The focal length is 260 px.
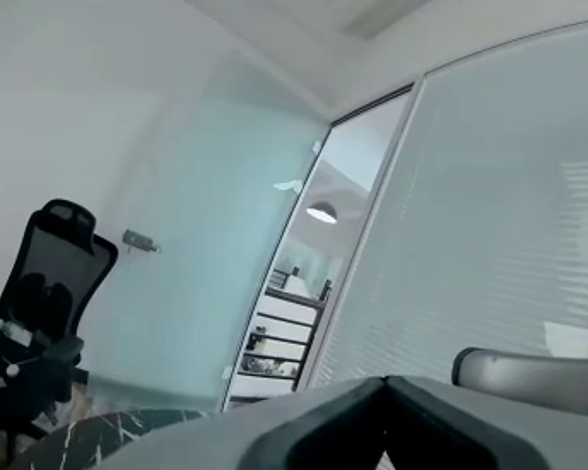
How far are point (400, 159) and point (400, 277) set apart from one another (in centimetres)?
53.7

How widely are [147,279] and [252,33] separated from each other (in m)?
1.795

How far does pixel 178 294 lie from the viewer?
1634 millimetres

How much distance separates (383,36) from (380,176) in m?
1.841

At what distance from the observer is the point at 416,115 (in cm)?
105.6

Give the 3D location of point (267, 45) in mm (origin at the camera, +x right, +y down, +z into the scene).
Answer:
(-284, -1415, 1809)

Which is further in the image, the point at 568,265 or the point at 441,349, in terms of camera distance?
the point at 441,349

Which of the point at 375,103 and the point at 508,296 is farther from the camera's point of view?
the point at 375,103

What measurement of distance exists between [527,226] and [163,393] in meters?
2.147

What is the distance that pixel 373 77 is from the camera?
1.678m

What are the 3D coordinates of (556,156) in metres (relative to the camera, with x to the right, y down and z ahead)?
(0.670, -0.238, 0.441)

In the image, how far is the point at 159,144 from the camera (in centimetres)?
155.2

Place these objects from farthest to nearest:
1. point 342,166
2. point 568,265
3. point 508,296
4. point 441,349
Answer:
point 342,166, point 441,349, point 508,296, point 568,265

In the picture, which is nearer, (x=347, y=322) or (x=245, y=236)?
(x=347, y=322)

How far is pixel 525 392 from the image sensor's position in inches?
2.32

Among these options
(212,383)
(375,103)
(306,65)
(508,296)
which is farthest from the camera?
(306,65)

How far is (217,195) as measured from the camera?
5.594 ft

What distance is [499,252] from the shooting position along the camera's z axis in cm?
51.0

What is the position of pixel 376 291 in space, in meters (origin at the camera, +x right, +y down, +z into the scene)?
(0.277, 0.195, 0.841)

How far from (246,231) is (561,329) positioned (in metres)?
1.717

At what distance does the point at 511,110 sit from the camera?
0.615 meters

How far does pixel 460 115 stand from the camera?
816 millimetres

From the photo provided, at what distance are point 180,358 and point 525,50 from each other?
2.461 m
